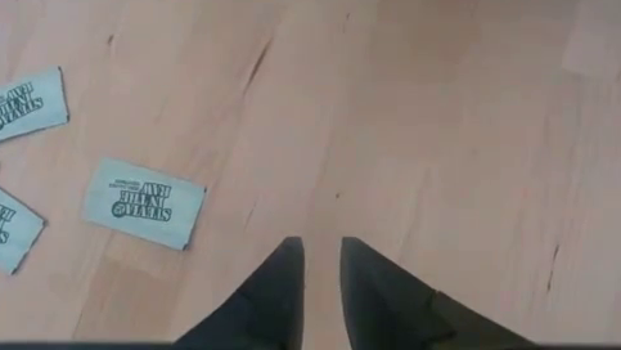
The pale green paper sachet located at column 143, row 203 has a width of 4 cm.
